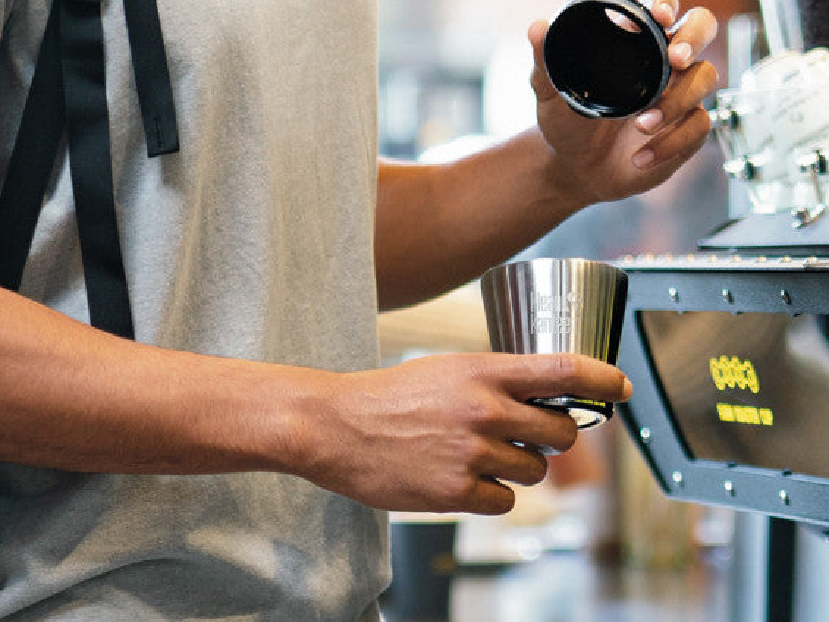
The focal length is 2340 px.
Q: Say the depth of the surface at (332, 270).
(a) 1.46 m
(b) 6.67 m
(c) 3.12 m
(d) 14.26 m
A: (a)
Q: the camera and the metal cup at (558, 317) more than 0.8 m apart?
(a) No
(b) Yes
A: (b)
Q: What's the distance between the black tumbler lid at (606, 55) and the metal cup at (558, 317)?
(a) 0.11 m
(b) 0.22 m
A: (b)
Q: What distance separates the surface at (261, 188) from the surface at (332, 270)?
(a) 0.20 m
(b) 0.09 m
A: (b)
